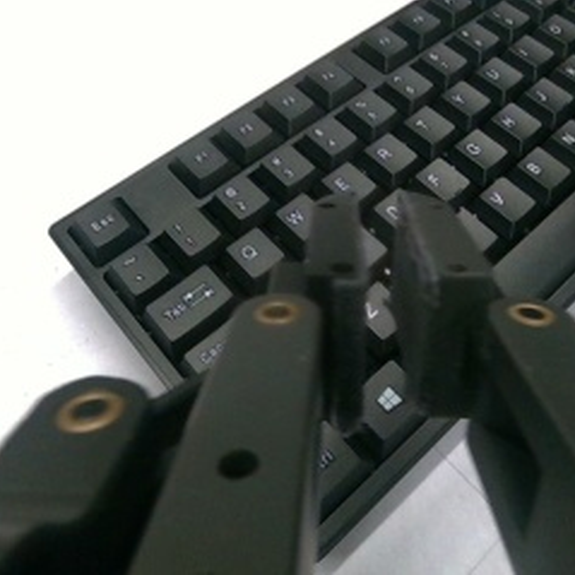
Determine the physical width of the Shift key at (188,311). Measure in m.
Something like 0.016 meters.
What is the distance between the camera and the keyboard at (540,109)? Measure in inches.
Approximately 7.2 inches.
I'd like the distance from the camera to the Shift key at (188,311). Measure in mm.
It's roughly 146 millimeters from the lens.
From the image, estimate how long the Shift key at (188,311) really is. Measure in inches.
About 0.9 inches, I think.
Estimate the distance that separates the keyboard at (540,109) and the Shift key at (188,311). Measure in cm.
About 13.8 centimeters apart.
